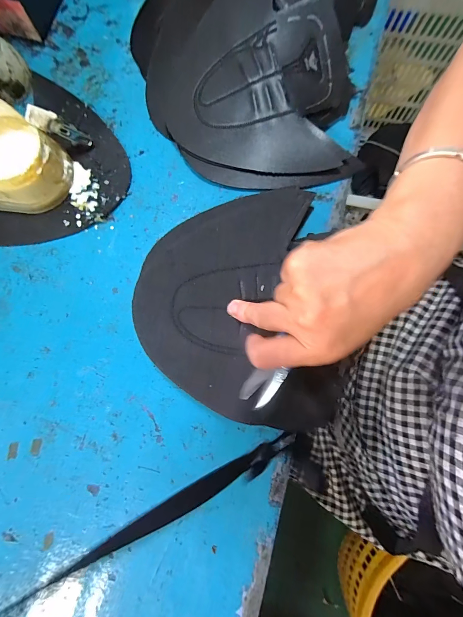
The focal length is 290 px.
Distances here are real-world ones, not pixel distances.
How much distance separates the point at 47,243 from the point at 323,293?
28.4cm

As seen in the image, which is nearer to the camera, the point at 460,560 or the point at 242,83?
the point at 460,560

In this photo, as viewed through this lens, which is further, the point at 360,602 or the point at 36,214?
the point at 360,602

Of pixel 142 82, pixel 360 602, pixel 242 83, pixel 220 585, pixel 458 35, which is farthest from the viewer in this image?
pixel 360 602

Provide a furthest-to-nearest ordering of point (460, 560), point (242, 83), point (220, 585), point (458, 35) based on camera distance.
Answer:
point (458, 35), point (242, 83), point (220, 585), point (460, 560)

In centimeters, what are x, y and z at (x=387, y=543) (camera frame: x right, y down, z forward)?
(17.1, 25.7, 31.4)

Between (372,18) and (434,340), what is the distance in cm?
38.7

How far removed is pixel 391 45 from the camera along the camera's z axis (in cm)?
57.8

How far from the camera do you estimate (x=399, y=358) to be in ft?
0.900

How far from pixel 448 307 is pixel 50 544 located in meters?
0.412

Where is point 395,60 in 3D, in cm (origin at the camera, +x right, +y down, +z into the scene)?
(34.8, -52.6, 60.9)

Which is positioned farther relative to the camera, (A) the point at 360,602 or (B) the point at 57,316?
(A) the point at 360,602

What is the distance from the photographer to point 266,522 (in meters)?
0.249

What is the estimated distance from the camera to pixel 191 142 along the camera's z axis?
300mm

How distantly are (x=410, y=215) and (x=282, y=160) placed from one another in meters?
0.175

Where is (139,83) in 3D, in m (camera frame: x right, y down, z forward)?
(-0.105, -0.259, 0.330)

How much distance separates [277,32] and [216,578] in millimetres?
504

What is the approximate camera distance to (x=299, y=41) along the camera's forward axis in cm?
28.1

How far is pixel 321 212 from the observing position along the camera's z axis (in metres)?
0.299

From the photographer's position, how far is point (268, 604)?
0.851m

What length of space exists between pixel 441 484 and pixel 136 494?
23.6 cm

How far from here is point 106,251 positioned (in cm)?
29.5

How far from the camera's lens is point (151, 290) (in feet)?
0.829
